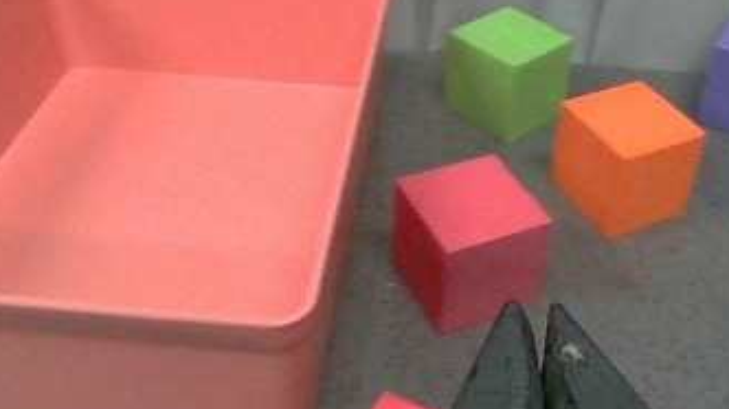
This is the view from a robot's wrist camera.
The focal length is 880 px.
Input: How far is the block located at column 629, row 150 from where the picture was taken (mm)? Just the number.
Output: 486
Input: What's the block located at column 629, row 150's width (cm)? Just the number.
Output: 9.3
